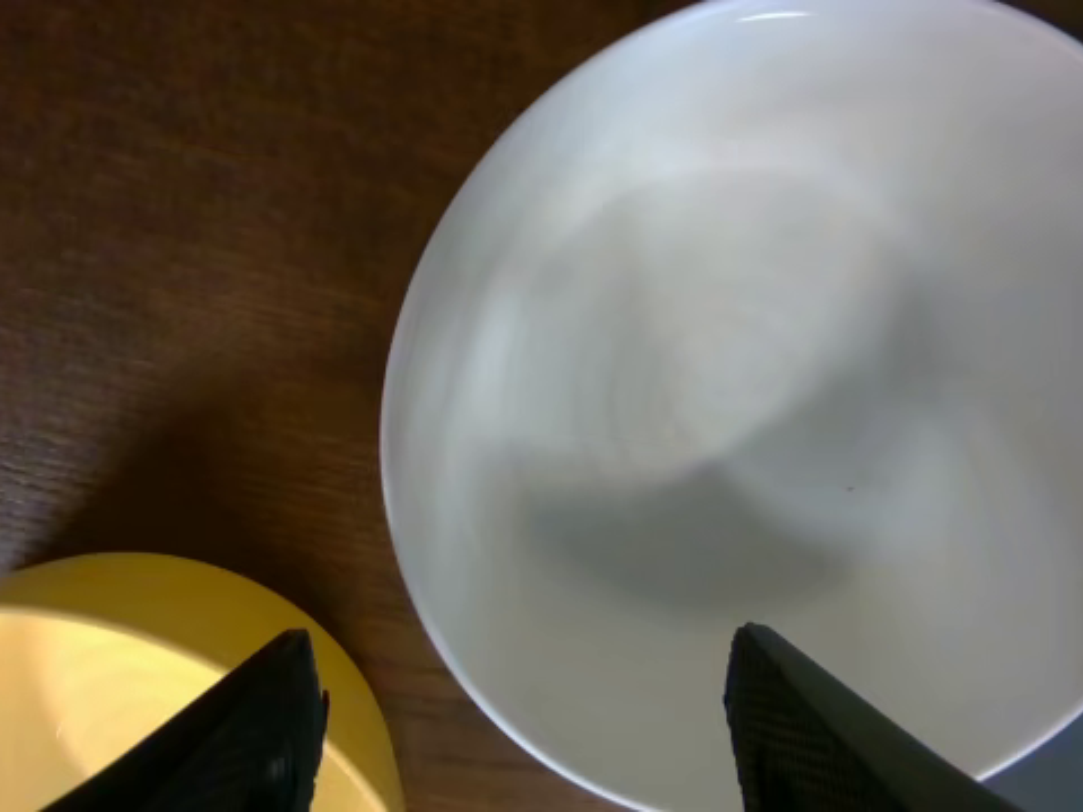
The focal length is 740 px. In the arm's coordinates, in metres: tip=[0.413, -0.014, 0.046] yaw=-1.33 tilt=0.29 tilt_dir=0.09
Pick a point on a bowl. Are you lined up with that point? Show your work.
Bowl: at (817, 373)
Spot straight below the gripper: (515, 528)
Error right in the image ≈ 0.060 m
Error up in the image ≈ 0.032 m
Image right, in the arm's axes = (cos(yaw), sin(yaw)) = (cos(-1.33), sin(-1.33)) = (0.238, -0.971)
Image up, in the arm's axes = (-sin(yaw), cos(yaw)) = (0.971, 0.238)
Move = error right × image right + error up × image up = 0.060 × (0.238, -0.971) + 0.032 × (0.971, 0.238) = (0.045, -0.051) m
Goal = tip + move = (0.413, -0.014) + (0.045, -0.051) = (0.458, -0.065) m
Distance to move = √(0.045² + (-0.051)²) = 0.068 m
Lined up (within 0.02 m)? 0.068 ≥ 0.02, so no
